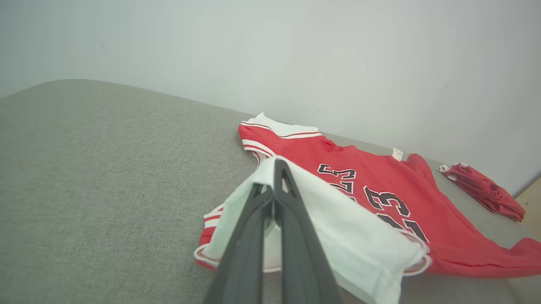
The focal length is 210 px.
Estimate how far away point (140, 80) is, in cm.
55.4
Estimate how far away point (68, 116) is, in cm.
27.6
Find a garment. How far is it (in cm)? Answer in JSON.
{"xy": [474, 183], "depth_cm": 45.6}
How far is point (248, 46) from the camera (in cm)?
53.4
